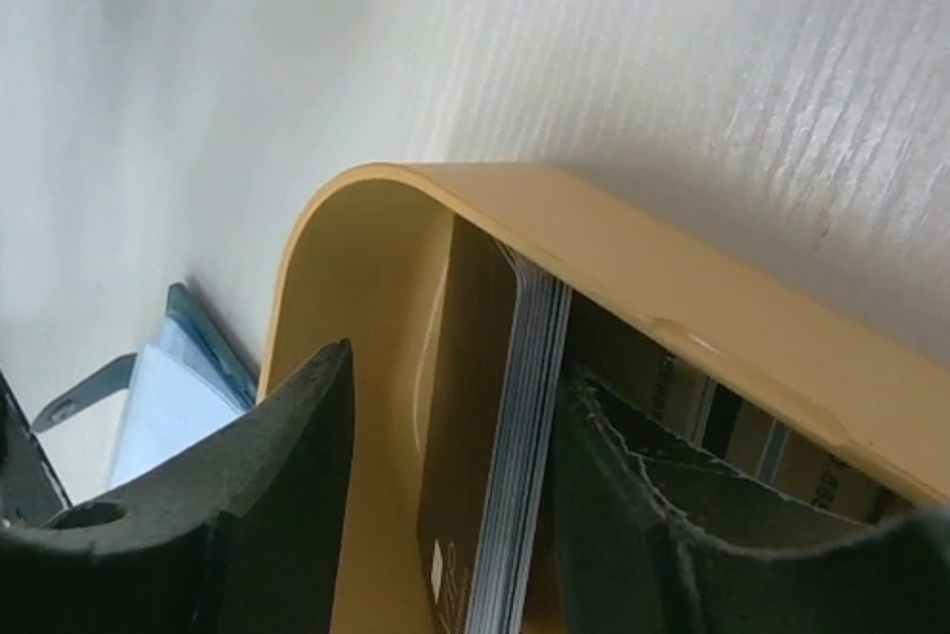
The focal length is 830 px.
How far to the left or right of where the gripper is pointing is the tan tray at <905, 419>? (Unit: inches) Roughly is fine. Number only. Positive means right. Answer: +2
